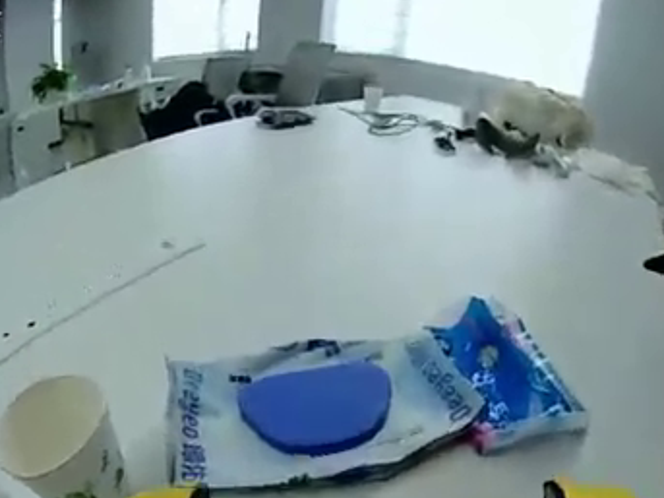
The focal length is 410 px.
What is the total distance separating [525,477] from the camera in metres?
0.224

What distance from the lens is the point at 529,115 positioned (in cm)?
129.2

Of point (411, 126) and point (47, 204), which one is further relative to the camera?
point (411, 126)

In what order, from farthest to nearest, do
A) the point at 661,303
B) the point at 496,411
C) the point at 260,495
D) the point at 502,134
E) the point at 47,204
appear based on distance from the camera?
the point at 502,134
the point at 47,204
the point at 661,303
the point at 496,411
the point at 260,495

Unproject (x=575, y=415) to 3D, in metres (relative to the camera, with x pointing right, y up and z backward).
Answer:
(0.180, -0.117, -0.244)

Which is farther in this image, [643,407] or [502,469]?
[643,407]

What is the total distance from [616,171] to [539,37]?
4.209ft

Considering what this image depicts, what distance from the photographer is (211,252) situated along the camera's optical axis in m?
0.477

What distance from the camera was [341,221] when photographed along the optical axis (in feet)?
1.833

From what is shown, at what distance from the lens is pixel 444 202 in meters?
0.650

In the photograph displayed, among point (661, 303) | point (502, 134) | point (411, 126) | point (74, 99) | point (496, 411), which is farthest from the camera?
point (74, 99)

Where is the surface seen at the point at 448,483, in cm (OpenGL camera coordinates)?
(7.4, -14.9, -22.4)

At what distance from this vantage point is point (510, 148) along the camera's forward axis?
995mm

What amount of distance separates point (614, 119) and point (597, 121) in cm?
10.0

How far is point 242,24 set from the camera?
303.3 centimetres

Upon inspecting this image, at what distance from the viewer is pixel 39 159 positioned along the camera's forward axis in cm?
235.5

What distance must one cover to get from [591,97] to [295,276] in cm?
208.3

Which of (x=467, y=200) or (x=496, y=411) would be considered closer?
(x=496, y=411)

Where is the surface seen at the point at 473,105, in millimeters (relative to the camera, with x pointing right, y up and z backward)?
(458, 495, -1262)

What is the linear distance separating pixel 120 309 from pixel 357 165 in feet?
1.778

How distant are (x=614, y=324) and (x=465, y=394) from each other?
0.850 ft

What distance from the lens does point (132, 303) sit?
38.6 centimetres

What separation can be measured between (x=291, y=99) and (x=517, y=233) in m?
1.781
